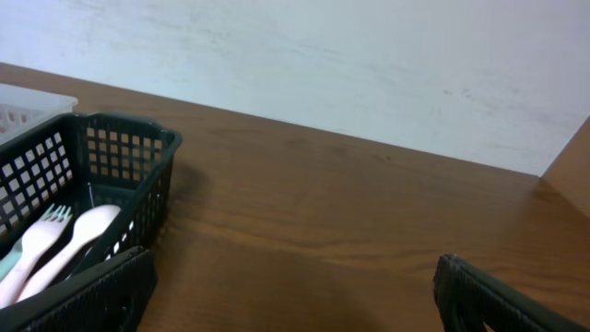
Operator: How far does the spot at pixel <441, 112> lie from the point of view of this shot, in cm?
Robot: 57.7 centimetres
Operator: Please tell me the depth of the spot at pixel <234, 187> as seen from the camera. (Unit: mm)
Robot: 402 millimetres
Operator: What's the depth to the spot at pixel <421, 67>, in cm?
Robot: 53.6 centimetres
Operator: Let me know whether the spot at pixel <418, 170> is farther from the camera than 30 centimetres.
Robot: yes
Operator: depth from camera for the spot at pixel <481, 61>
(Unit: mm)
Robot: 525 millimetres
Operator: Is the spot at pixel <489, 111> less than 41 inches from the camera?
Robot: yes
